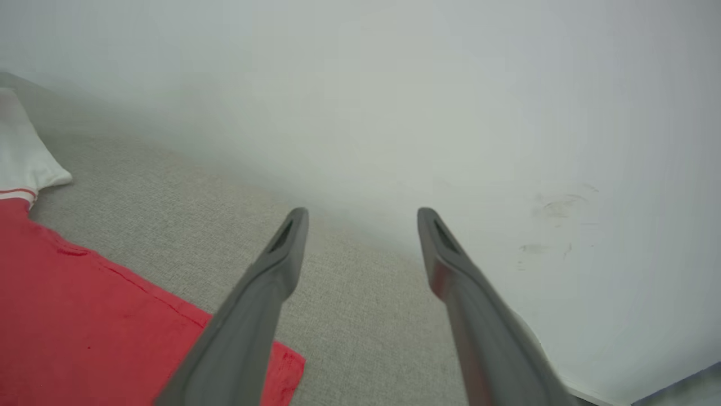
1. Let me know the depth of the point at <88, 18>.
51.8 centimeters
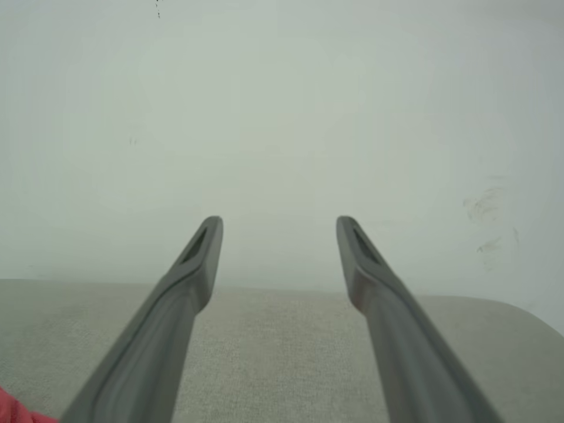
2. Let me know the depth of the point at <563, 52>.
48.5 centimeters
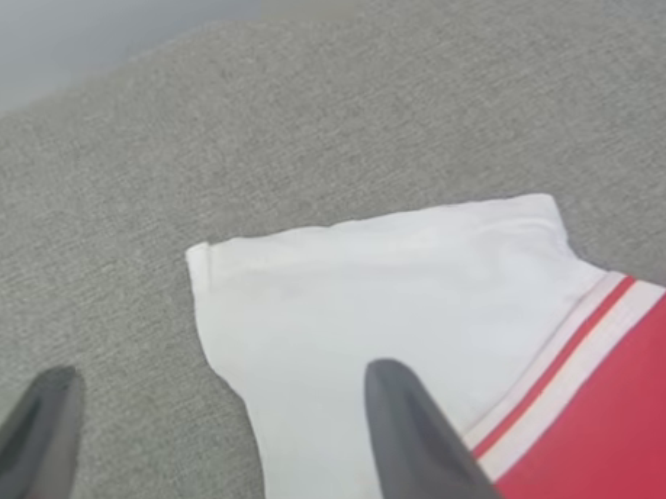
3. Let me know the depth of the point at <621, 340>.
26.4 centimeters
